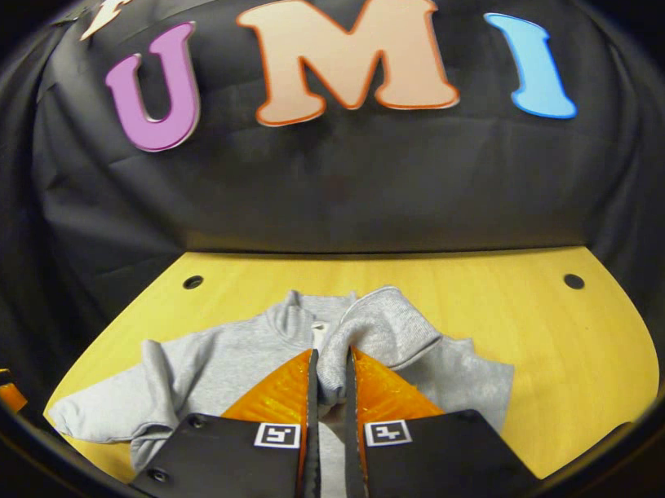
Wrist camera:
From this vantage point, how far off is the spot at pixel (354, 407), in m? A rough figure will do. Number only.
0.08
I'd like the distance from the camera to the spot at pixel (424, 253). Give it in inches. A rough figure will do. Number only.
19
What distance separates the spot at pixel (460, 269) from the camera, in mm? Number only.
425
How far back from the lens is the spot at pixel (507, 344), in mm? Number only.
263
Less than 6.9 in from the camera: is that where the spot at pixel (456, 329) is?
Nope.
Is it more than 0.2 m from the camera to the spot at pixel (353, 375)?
Nope.
